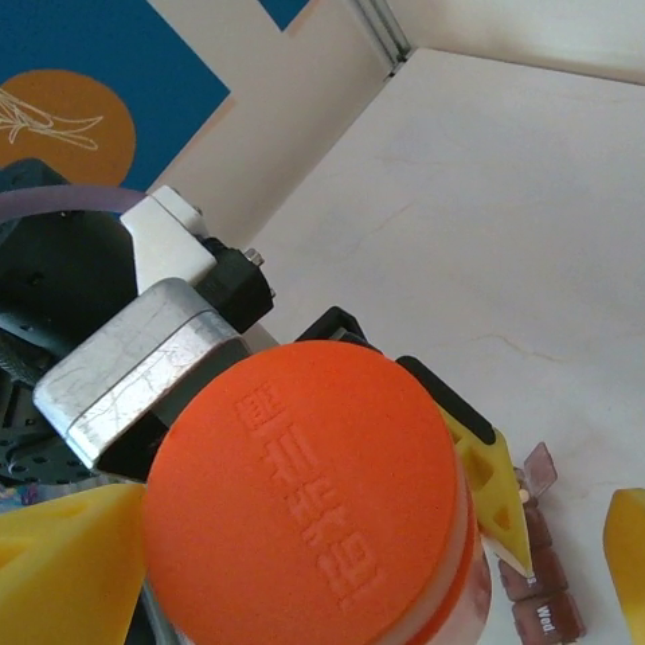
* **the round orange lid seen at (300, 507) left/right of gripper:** Left.
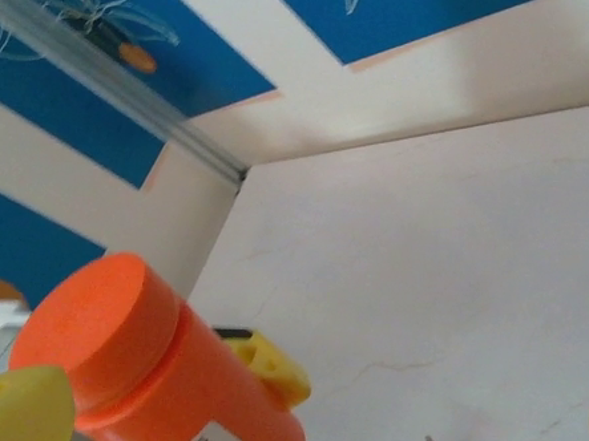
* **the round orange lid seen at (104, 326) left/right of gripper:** Left.
